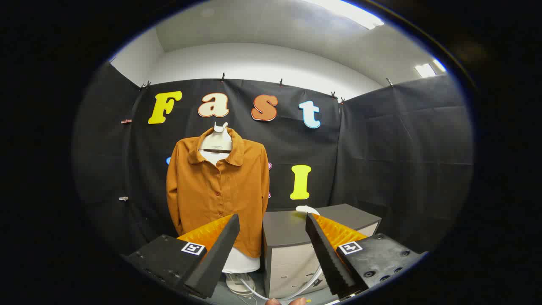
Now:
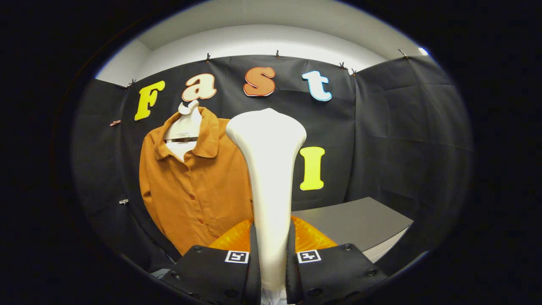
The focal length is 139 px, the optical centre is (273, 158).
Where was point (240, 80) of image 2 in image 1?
[249, 104]
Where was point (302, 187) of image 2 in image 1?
[292, 197]
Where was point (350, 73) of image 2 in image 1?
[339, 101]
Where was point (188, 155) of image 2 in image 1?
[220, 162]
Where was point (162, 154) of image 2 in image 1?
[199, 160]
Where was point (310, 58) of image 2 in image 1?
[307, 87]
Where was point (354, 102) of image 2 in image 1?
[338, 129]
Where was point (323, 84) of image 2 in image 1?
[315, 113]
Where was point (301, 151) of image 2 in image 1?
[292, 168]
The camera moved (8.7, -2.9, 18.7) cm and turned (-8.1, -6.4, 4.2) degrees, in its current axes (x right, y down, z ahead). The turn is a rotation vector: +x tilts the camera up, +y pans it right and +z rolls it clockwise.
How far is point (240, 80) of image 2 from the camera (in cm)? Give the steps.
Match in image 1: (249, 104)
Lens distortion: too large to triangulate
Depth ≈ 70.7 cm
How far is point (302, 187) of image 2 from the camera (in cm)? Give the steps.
Match in image 1: (292, 197)
Lens distortion: too large to triangulate
Depth ≈ 85.4 cm
